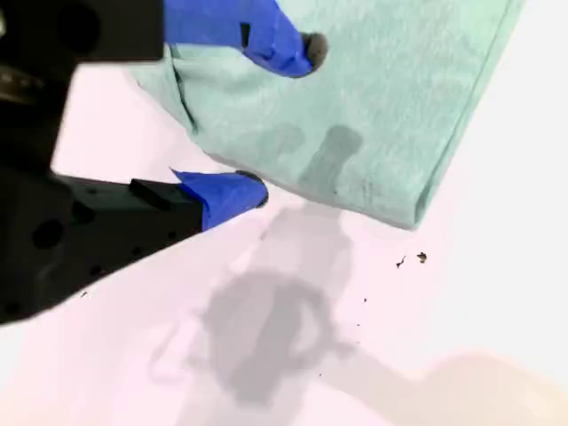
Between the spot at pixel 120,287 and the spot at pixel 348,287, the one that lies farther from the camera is the spot at pixel 120,287.
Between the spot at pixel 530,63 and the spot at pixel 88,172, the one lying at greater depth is the spot at pixel 88,172.
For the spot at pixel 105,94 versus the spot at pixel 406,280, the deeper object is the spot at pixel 105,94.
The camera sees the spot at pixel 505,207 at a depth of 13.2 cm.
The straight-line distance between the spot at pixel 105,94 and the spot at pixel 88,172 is 5.7 cm.
